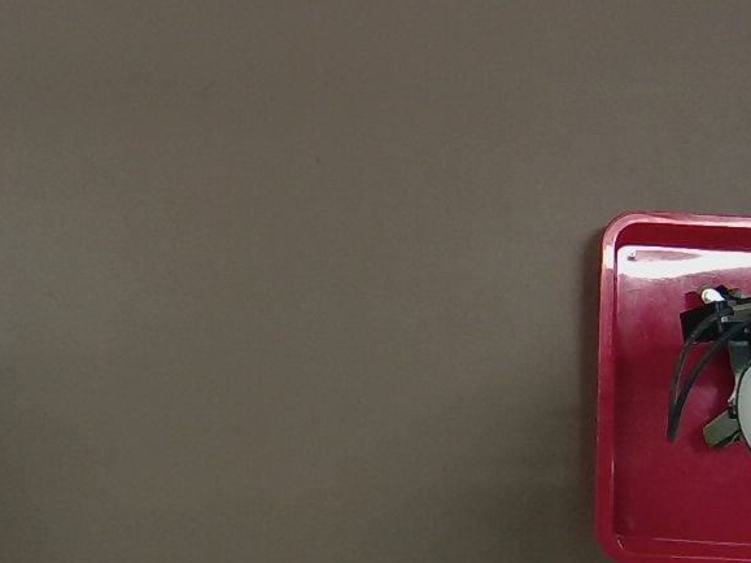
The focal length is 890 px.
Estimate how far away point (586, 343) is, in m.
0.85
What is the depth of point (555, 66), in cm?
88.6
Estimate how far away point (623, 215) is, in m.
0.86
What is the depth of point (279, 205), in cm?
87.7
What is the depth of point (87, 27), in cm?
89.0
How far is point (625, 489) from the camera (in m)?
0.83
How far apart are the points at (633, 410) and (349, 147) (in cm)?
37.5
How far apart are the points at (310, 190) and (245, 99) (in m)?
0.11
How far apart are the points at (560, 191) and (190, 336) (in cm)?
39.2
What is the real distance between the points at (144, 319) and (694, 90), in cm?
59.2
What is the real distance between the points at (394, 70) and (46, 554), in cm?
58.1
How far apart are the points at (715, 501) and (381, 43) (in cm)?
54.9
